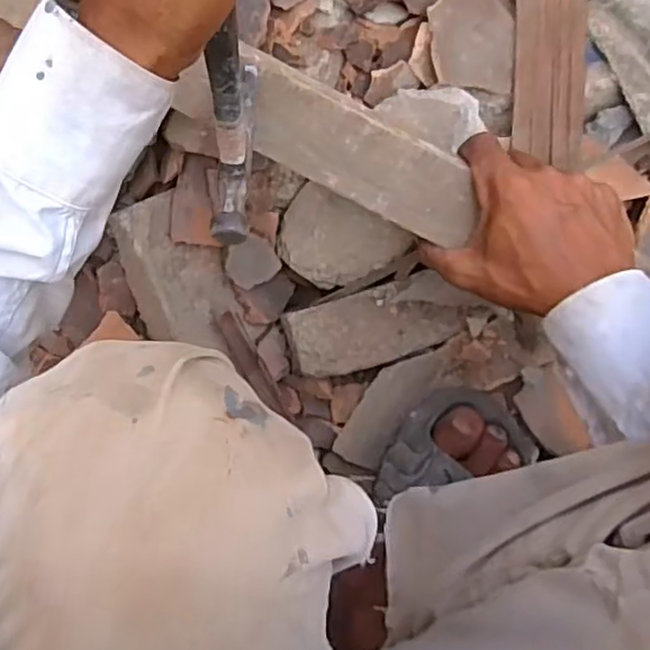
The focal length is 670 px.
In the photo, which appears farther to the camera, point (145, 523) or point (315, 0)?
point (315, 0)

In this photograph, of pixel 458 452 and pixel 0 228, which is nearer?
pixel 0 228

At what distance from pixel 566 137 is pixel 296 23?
238 mm

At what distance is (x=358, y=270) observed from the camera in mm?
566

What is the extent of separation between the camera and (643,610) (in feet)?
0.917

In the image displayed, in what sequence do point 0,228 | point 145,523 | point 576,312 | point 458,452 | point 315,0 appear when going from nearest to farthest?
point 145,523, point 0,228, point 576,312, point 315,0, point 458,452

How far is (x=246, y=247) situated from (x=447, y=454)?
0.238 meters

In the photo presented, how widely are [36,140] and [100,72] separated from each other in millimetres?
36

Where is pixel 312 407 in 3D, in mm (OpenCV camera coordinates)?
(-17, 70, 641)

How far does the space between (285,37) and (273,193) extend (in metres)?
0.135

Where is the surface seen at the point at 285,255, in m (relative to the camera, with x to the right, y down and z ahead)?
(-0.037, -0.062, 0.578)

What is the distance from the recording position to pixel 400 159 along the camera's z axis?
0.454 meters

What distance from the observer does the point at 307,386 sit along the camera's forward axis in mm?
640

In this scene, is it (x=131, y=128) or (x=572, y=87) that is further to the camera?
(x=572, y=87)

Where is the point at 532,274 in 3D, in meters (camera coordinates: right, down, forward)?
(0.123, -0.036, 0.450)

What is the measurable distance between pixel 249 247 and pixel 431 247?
0.157 meters

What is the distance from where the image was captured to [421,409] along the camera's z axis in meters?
0.634

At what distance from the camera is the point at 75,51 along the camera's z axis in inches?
8.61

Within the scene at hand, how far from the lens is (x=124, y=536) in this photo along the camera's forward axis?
0.188 m

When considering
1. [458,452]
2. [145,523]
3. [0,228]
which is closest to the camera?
[145,523]

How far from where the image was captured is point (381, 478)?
640 millimetres

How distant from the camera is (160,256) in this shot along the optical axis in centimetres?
55.2

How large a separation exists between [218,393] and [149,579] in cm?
5.9
